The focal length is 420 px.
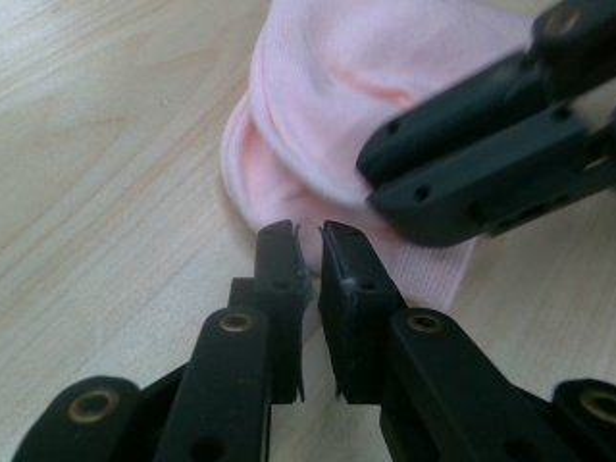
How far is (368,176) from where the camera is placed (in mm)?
93

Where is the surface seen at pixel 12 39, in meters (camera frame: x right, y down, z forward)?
(-0.098, -0.063, 0.128)

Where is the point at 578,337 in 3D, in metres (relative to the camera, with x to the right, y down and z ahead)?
(0.077, 0.031, 0.127)

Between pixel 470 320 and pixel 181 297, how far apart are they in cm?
7.9

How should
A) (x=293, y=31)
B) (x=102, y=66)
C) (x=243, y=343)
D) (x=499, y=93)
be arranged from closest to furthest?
(x=243, y=343)
(x=499, y=93)
(x=293, y=31)
(x=102, y=66)

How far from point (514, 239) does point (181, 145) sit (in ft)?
0.35

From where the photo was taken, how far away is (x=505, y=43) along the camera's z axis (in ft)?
0.43

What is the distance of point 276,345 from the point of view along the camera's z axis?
0.07 metres

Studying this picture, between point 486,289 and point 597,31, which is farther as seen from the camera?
point 486,289

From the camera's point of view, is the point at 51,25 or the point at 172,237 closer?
the point at 172,237

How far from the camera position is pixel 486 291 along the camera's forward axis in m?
0.13

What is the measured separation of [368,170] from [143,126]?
0.07 meters

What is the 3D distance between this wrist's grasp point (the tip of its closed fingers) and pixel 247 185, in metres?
0.03

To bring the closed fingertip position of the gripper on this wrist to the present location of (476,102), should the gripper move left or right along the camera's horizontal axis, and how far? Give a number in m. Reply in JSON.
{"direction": "right", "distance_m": 0.035}

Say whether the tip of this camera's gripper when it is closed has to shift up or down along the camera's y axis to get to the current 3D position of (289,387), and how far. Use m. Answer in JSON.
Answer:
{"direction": "down", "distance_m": 0.019}

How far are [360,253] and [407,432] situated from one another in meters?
0.03

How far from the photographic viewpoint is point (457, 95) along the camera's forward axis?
91 millimetres

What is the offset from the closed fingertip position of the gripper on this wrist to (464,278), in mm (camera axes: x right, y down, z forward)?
(46, 6, 11)

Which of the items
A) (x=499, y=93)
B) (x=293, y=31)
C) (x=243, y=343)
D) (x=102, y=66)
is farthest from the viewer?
(x=102, y=66)

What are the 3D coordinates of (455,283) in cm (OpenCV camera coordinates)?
(4.0, 1.5, 12.0)

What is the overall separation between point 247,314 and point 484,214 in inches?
2.10

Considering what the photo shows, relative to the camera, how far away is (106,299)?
10.3cm

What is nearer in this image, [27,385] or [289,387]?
[289,387]

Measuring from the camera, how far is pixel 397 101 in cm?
11.4

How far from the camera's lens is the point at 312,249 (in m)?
0.11

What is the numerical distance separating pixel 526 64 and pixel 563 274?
0.07 m

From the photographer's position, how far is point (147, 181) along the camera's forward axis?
0.389 ft
